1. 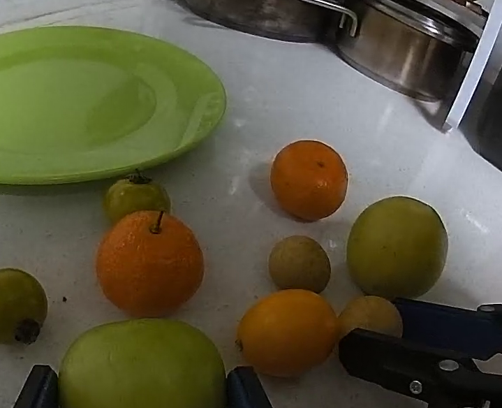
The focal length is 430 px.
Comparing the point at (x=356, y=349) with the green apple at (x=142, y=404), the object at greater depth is the point at (x=356, y=349).
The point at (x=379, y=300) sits 6.8 inches from the camera.
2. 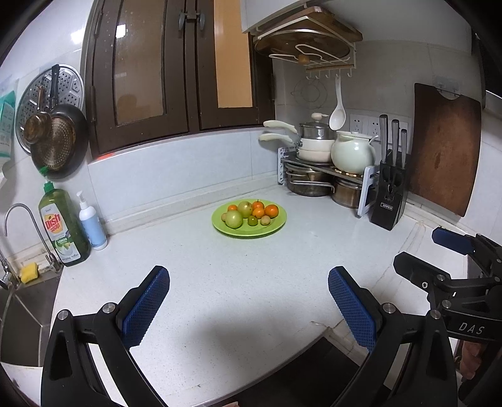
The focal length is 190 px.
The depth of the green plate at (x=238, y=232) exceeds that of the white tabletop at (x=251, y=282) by 5.4 inches.
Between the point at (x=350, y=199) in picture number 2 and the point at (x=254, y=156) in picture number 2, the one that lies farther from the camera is the point at (x=254, y=156) in picture number 2.
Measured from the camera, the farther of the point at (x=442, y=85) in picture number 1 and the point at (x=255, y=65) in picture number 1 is the point at (x=442, y=85) in picture number 1.
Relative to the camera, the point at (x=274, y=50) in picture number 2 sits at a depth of 18.3 inches.
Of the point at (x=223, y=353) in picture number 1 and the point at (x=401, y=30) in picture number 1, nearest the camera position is the point at (x=223, y=353) in picture number 1.
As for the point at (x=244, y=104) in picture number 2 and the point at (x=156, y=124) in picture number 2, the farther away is the point at (x=244, y=104) in picture number 2.
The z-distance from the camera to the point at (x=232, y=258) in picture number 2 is 16.8 inches.
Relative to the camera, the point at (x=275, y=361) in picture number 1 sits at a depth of 5.6 inches.
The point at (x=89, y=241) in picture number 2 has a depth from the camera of 16.8 inches.
